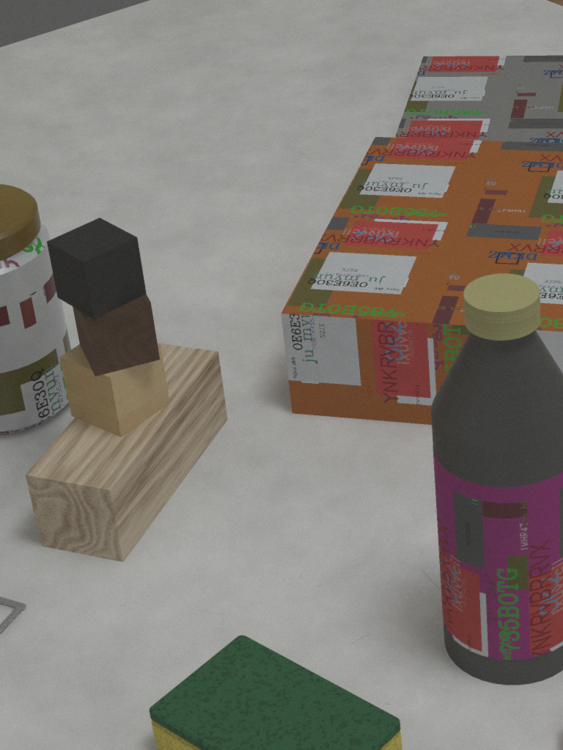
Give an estimate of the distance between the point at 123,185 and the block seen at 113,392. Use inches. -> 15.2 inches.
Camera distance of the cube seen at 119,337? Use inches. -> 32.7 inches.
Answer this for the image: the block seen at 113,392 closer to the camera than the bottle seen at 501,489? -> No.
distance camera the point at 123,185
Use inches. -> 47.1 inches.
Would you say the point at 468,217 or the point at 125,482 is farther from the camera? -> The point at 468,217.
